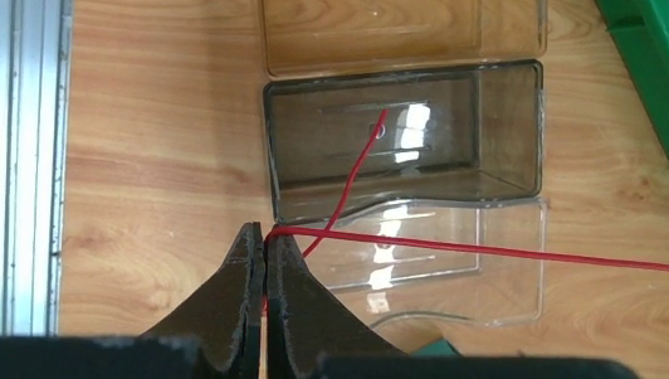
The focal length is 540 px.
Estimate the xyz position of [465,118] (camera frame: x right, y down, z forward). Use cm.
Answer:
(8.9, -4.9, 38.6)

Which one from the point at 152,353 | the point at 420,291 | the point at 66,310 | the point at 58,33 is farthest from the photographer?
the point at 420,291

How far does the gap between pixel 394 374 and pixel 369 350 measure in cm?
4.3

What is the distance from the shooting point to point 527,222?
1.365 feet

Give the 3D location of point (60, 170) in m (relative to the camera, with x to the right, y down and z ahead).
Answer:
(-0.179, -0.012, 0.336)

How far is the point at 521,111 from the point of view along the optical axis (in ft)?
1.29

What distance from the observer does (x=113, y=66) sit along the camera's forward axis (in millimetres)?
324

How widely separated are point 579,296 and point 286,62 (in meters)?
0.29

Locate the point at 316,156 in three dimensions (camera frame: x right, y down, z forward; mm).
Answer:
(-13, -22, 367)

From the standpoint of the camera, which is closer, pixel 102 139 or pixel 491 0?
pixel 102 139

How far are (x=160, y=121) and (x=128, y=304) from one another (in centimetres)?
12.7

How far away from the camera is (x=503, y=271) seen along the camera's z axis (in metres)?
0.42

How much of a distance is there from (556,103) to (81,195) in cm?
33.2

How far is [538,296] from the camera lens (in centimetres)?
43.2

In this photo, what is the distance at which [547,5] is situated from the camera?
38.2 centimetres

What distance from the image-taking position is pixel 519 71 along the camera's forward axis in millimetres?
386

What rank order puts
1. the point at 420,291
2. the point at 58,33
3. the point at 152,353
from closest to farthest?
the point at 152,353 < the point at 58,33 < the point at 420,291

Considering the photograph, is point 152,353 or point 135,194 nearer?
point 152,353

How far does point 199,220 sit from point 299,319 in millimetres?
287

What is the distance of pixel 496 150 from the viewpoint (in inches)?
15.59

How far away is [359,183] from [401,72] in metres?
0.08

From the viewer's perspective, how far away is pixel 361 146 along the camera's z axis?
37.3cm

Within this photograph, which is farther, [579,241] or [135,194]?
[579,241]
